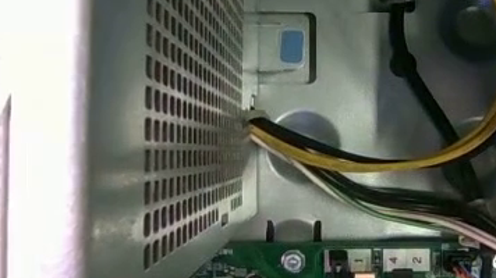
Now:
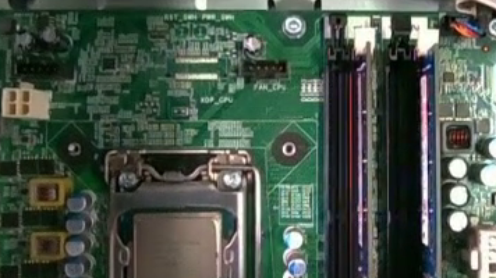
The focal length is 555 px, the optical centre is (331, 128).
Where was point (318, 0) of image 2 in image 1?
[317, 223]
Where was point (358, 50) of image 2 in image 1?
out of view
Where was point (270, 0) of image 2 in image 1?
[269, 223]
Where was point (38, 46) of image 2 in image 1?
out of view
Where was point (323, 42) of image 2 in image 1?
[323, 276]
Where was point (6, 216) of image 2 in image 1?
out of view
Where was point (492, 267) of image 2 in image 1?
out of view
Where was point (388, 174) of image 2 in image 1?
out of view
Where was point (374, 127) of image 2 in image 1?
out of view
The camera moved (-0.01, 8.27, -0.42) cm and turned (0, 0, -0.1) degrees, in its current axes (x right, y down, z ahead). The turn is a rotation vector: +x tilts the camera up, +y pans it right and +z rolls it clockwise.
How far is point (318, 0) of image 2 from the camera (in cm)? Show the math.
Match in image 1: (317, 223)
Lens distortion: small
Without the rotation = (317, 223) rotated by (0, 0, 0.1) degrees = (317, 223)
Shift in y = 223 − 0 = 223 px
Pixels from centre = 223 − 128 = 95 px
Depth = (focal length × move down − pixels from centre × move ahead) ÷ shift = (555 × 8.27 − 95 × (-0.42)) ÷ 223 = (4589.85 − (-39.9)) ÷ 223 = 4629.75 ÷ 223 = 20.8 cm
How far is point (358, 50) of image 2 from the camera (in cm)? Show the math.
Match in image 1: out of view, so can't triangulate
Depth by eye ≈ 19.2 cm
